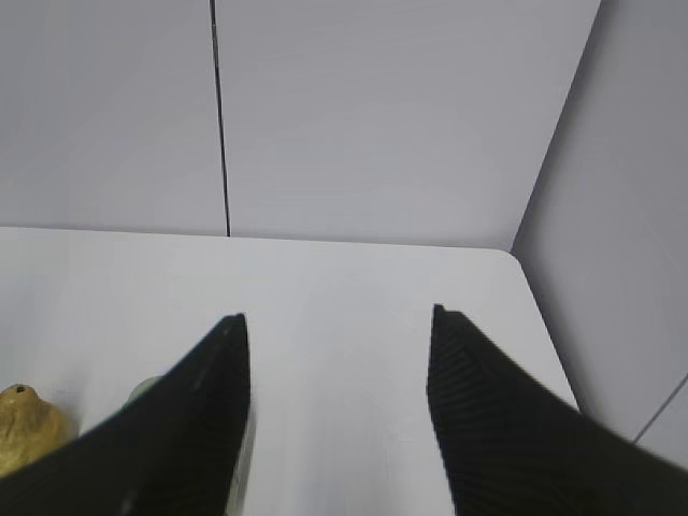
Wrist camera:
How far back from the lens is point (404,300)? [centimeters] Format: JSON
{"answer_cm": 64}
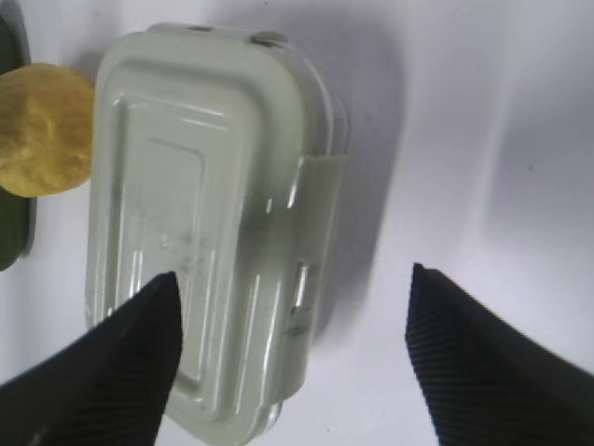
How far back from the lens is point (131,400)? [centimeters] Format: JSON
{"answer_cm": 9}
